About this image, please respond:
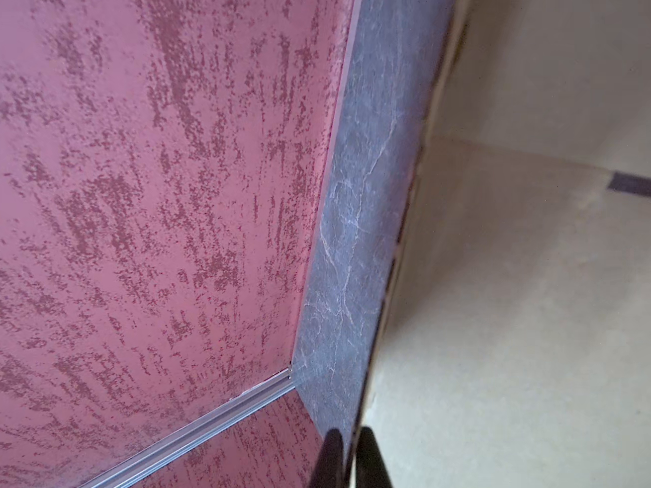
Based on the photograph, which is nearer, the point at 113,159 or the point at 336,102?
the point at 113,159

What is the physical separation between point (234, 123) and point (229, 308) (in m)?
0.26

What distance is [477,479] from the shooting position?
14.1cm

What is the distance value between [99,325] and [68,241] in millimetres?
114

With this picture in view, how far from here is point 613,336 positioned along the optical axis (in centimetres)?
10.7

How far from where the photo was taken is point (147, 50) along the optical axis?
0.709ft

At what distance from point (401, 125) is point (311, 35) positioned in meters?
0.10

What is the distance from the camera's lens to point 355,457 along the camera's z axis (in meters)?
0.08

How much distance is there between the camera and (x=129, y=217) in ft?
0.94

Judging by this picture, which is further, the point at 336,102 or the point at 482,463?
the point at 336,102

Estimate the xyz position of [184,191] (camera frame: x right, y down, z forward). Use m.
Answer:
(-0.120, -0.042, 0.299)

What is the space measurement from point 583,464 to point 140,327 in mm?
407

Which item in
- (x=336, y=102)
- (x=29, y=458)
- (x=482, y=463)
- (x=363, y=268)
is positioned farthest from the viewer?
(x=29, y=458)

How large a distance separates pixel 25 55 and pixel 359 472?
245mm

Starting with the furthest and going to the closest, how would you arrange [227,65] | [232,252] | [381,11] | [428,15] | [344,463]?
[232,252]
[227,65]
[381,11]
[428,15]
[344,463]

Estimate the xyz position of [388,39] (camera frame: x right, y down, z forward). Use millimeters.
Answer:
(42, -126, 223)

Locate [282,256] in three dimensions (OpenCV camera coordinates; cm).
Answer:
(-5.6, 1.6, 45.0)

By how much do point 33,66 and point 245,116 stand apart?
128 millimetres

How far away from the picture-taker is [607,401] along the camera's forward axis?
112 mm

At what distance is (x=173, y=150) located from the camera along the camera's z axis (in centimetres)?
26.8

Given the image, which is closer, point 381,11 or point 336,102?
point 381,11

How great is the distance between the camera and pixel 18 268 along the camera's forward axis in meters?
0.26

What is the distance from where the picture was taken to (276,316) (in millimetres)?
562
